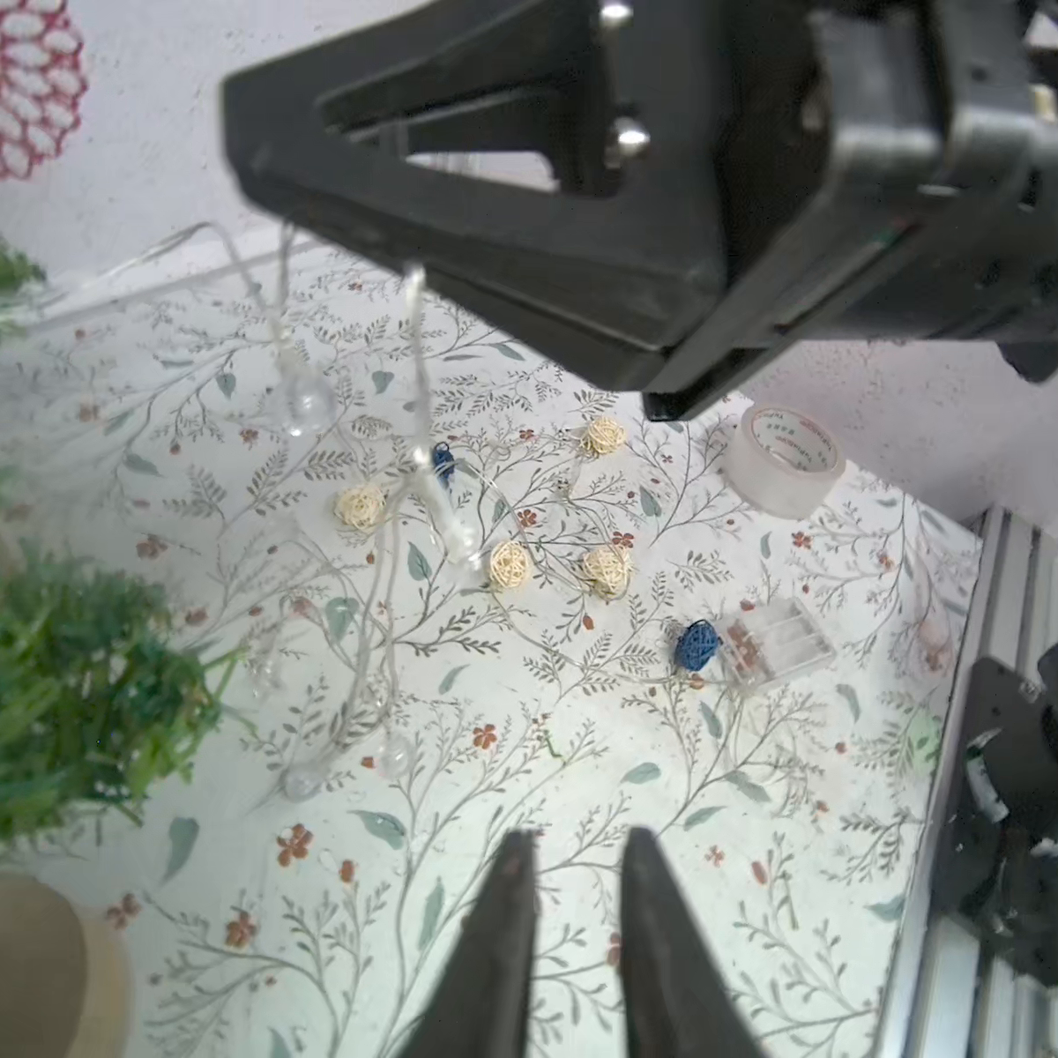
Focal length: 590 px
estimated width of the tape roll (cm) ... 9.2
